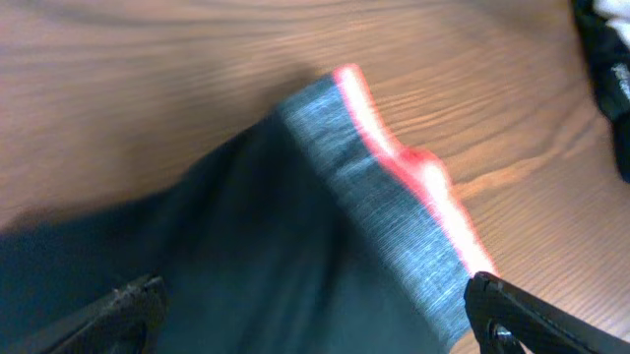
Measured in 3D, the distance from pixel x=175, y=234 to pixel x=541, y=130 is 0.345 m.
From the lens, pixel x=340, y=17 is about 0.281 m away.
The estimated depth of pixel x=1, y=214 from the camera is 0.177 m.
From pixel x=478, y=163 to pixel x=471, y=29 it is 0.147 m.
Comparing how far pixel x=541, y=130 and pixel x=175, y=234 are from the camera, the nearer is pixel x=175, y=234.
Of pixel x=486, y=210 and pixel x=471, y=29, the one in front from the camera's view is pixel x=486, y=210.
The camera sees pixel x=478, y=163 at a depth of 0.283 m.
